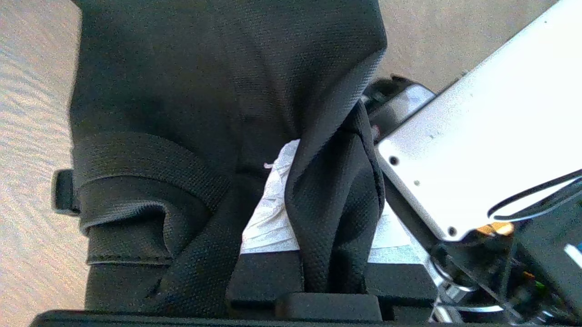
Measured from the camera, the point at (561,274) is 31.5cm away.
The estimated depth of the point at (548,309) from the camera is 32.9cm.
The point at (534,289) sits 33.8cm from the camera.
